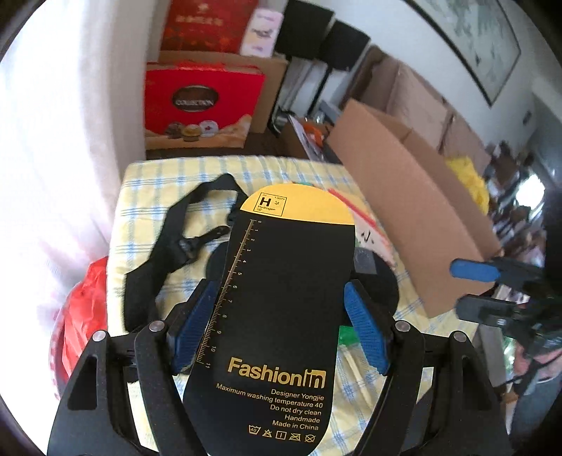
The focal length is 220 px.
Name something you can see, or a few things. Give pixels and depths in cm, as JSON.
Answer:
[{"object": "black-and-yellow card", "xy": [281, 298], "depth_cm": 11.5}]

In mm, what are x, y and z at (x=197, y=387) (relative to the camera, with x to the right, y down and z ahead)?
(-38, 76, 76)

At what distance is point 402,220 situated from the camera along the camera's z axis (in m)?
0.288

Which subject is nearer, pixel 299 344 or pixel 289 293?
pixel 299 344

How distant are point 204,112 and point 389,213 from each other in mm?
476

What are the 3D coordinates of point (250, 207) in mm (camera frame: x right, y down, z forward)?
(-22, -15, 170)

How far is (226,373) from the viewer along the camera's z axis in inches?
3.32

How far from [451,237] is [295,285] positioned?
0.766 feet

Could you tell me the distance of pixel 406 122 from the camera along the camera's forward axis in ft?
2.676

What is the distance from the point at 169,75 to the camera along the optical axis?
34.7 cm

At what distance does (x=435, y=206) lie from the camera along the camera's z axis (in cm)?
23.4

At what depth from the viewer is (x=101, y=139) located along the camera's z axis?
0.548ft

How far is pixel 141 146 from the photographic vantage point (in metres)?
0.362

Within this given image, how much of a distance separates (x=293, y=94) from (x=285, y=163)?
84.0cm

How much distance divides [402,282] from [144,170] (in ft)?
1.265

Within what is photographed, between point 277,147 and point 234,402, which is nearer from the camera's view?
point 234,402

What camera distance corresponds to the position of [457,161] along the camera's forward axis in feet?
3.234
